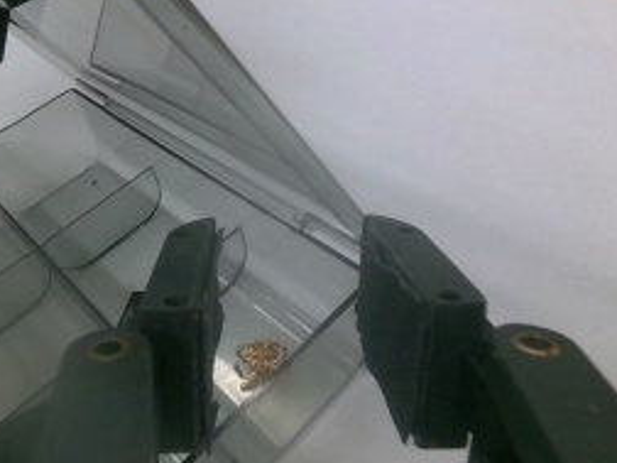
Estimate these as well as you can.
### please estimate depth for the point at 248,322
I need it in millimetres.
It's 199 mm away.

### please estimate depth for the point at 373,202
I need it in millimetres.
It's 236 mm away.

### please estimate depth for the point at 566,47
I need it in millimetres.
It's 293 mm away.

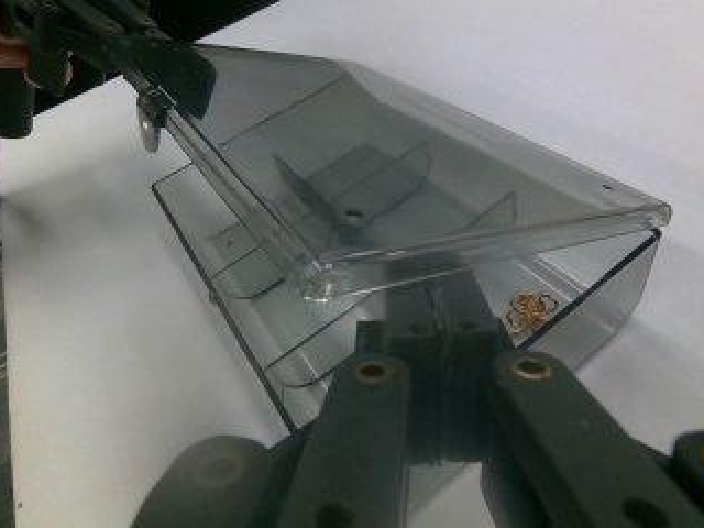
### please estimate depth for the point at 210,249
I need it in millimetres.
It's 260 mm away.

### please estimate depth for the point at 49,194
I need it in millimetres.
It's 359 mm away.

### please estimate depth for the point at 540,82
I need it in millimetres.
It's 285 mm away.

